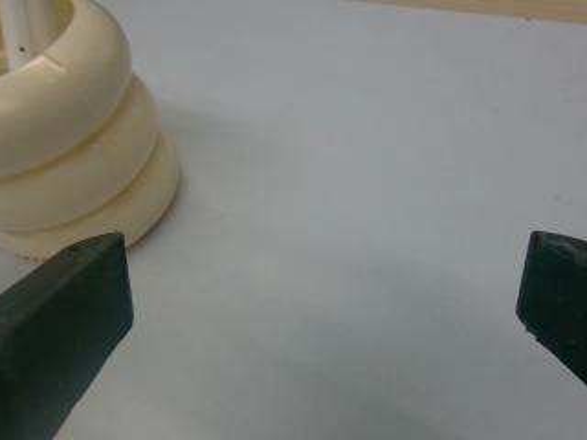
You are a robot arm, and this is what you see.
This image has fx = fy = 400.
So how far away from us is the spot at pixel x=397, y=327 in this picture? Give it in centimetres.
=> roughly 16.2 centimetres
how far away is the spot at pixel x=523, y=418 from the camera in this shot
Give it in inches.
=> roughly 5.4 inches
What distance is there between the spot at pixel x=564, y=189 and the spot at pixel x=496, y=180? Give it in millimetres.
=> roughly 30 millimetres
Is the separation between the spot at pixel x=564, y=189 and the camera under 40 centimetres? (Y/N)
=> Y
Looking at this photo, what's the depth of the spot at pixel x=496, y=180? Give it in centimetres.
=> roughly 20.1 centimetres
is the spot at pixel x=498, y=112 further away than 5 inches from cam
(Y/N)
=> Y
